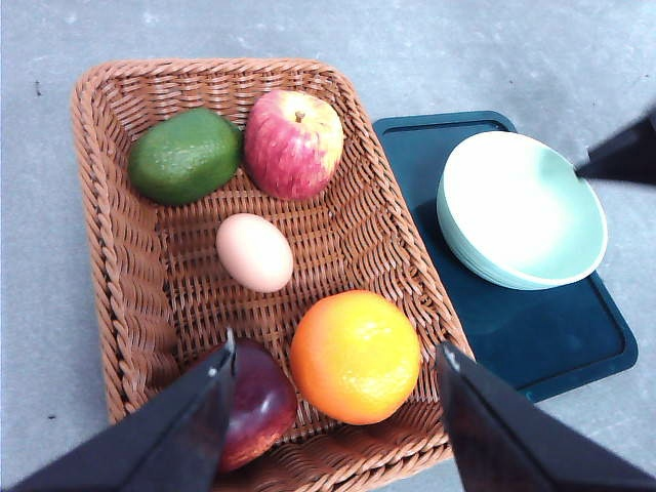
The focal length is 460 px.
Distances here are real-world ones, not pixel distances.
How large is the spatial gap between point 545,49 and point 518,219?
286 mm

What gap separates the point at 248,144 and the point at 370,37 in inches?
10.24

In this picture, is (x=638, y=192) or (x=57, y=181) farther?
(x=638, y=192)

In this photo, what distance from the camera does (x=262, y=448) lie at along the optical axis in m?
0.24

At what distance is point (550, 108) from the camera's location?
1.737 ft

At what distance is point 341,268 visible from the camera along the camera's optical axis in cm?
35.0

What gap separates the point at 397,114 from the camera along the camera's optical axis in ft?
1.51

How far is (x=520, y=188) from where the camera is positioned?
429 mm

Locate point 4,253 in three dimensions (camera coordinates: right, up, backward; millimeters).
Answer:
(-219, -5, -304)

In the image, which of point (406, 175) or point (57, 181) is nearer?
point (57, 181)

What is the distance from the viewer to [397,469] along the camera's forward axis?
242mm

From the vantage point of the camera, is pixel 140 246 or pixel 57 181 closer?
pixel 140 246

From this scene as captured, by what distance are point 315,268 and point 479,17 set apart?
426mm

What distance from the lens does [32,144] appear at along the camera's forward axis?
1.133 ft

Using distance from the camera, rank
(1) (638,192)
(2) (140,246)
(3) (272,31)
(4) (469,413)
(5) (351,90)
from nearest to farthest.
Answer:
(4) (469,413)
(2) (140,246)
(5) (351,90)
(3) (272,31)
(1) (638,192)

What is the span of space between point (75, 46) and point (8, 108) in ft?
0.27

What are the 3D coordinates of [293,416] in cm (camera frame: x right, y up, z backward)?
(-2.6, -9.2, -25.1)

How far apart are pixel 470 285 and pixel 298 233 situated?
0.492 ft

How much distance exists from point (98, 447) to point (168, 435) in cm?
1.1

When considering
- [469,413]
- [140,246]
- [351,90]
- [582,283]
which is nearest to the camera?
[469,413]

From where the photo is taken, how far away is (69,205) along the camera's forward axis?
1.082ft

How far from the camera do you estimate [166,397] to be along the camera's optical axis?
97mm

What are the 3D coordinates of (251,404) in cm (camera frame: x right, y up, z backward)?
(-4.5, -7.9, -23.3)
